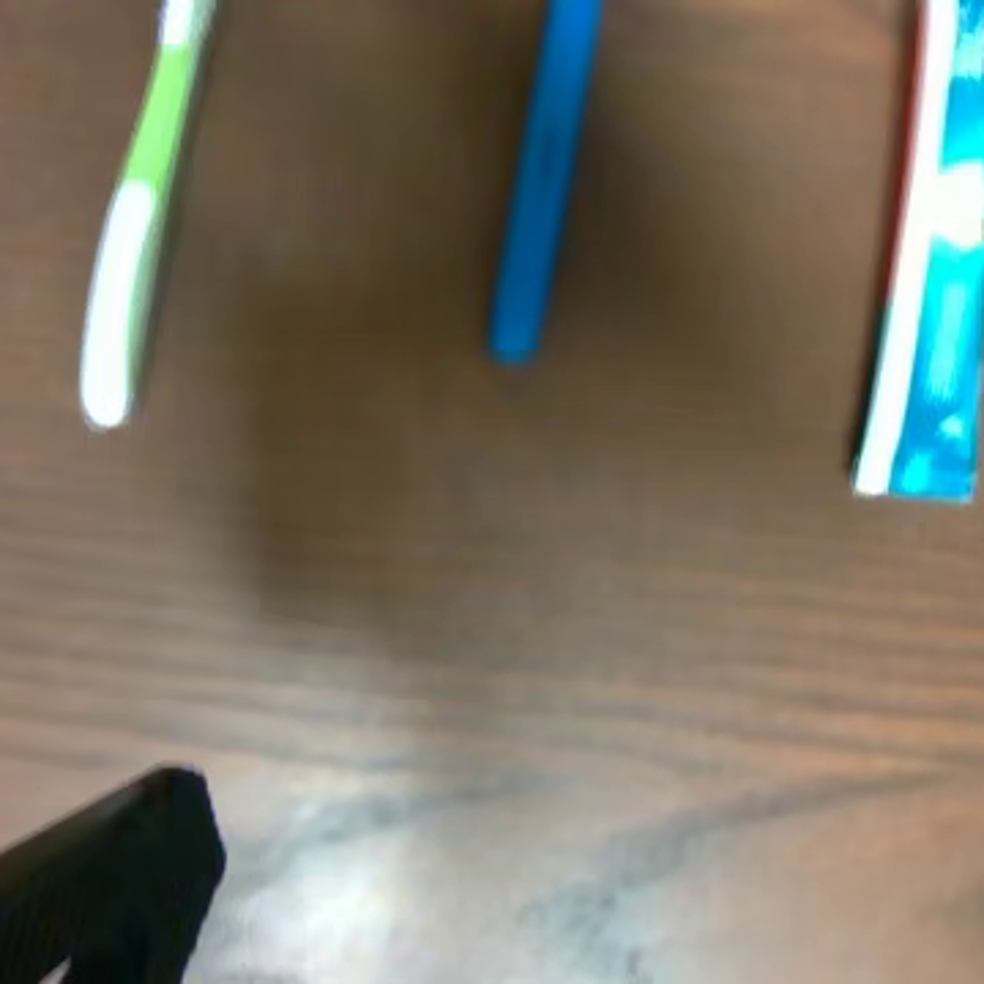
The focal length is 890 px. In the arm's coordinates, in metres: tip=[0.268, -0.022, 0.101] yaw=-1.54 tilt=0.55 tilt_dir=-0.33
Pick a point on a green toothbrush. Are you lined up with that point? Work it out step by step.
Green toothbrush: at (121, 296)
Going straight down, the gripper lands at: (510, 666)
Gap right in the image: about -0.082 m
Gap up in the image: about 0.078 m
Image right, in the arm's axes = (cos(yaw), sin(yaw)) = (cos(-1.54), sin(-1.54)) = (0.031, -1.000)
Image up, in the arm's axes = (-sin(yaw), cos(yaw)) = (1.000, 0.031)
Move = gap right * image right + gap up * image up = -0.082 * (0.031, -1.000) + 0.078 * (1.000, 0.031) = (0.075, 0.084) m
Target = tip + move = (0.268, -0.022) + (0.075, 0.084) = (0.343, 0.062) m
Distance to move = sqrt(0.075^2 + 0.084^2) = 0.113 m
Lined up (within 0.02 m)? 0.113 >= 0.02, so no
